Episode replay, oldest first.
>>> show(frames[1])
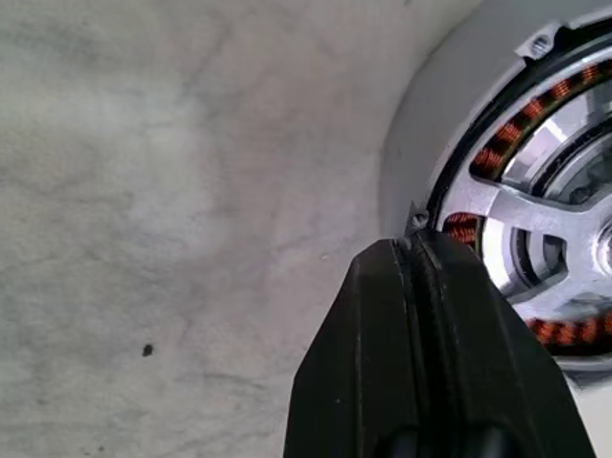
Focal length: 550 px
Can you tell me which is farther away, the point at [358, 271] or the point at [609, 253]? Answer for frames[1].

point at [609, 253]

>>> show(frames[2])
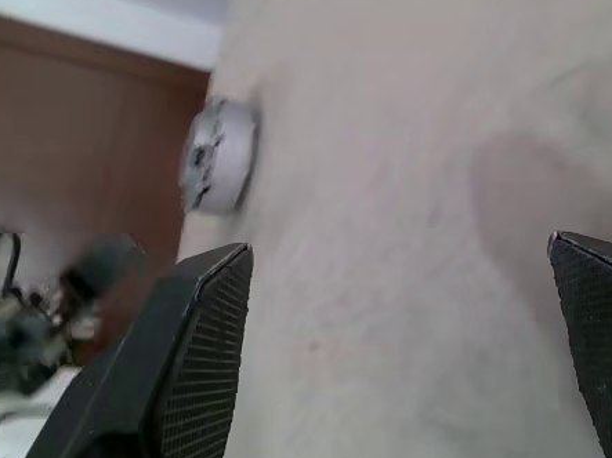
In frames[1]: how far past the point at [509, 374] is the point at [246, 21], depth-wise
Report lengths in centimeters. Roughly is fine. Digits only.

3

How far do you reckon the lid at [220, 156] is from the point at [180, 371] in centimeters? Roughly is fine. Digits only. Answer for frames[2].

34

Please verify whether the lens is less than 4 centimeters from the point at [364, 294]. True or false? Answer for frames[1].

False.

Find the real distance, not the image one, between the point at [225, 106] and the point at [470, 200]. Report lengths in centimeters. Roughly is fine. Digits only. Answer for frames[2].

30

